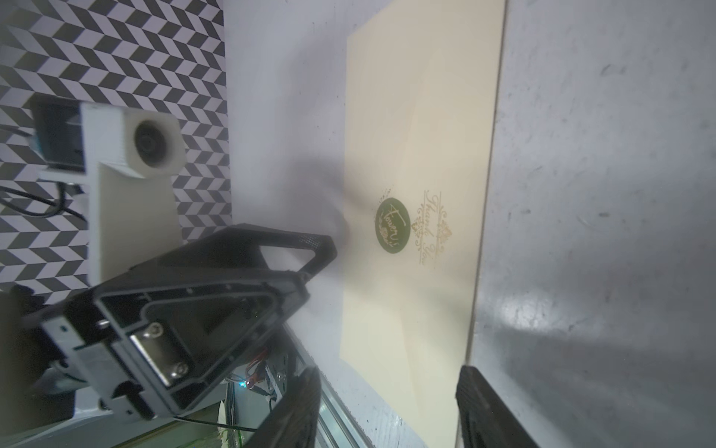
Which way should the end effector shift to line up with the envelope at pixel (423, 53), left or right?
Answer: right
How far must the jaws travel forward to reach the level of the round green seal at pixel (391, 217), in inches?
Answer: roughly 3 in
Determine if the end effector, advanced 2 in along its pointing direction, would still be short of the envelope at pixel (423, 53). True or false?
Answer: true
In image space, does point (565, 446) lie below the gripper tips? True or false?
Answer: true
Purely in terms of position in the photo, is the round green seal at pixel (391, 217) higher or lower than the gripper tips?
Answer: higher
